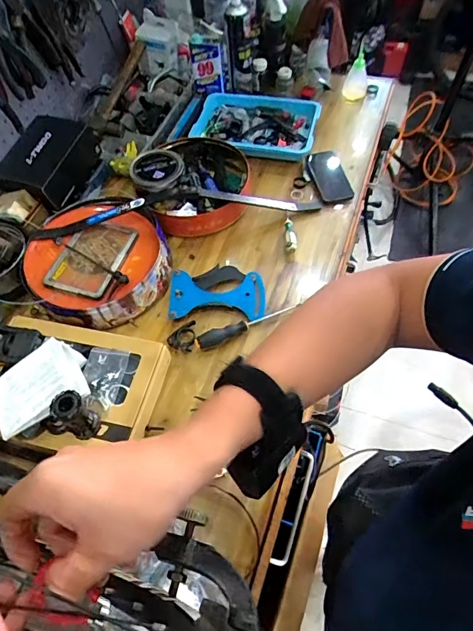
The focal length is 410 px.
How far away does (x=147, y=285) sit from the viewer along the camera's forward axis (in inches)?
32.34

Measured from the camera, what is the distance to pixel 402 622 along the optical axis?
0.31 meters

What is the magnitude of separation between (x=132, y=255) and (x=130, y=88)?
2.019 feet

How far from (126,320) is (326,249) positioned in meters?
0.48

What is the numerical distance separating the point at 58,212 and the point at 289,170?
584 millimetres

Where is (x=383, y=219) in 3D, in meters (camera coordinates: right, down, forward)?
(0.735, -0.480, 2.078)

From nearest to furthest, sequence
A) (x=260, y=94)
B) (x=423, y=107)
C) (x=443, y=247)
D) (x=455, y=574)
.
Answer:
1. (x=455, y=574)
2. (x=260, y=94)
3. (x=423, y=107)
4. (x=443, y=247)

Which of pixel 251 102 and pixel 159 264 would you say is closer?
pixel 159 264

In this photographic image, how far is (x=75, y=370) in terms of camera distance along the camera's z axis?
681 mm

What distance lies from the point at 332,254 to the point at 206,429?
775 mm

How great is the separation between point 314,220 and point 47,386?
0.68m

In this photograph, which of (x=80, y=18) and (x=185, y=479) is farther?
(x=80, y=18)

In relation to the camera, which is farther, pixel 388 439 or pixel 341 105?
pixel 388 439

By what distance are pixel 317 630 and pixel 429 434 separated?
0.72 metres

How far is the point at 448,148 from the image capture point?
2396 millimetres

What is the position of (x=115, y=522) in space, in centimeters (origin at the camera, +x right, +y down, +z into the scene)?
(-6.9, 11.7, 23.5)

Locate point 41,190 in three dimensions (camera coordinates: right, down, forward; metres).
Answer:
(-0.423, -0.270, 0.898)

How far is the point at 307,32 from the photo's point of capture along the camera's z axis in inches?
46.32

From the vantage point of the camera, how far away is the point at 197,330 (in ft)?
2.77

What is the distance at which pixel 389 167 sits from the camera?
2278 mm

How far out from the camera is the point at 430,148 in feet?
7.66

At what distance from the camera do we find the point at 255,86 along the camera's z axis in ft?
3.99

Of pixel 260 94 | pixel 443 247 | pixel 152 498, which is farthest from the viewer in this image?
pixel 443 247
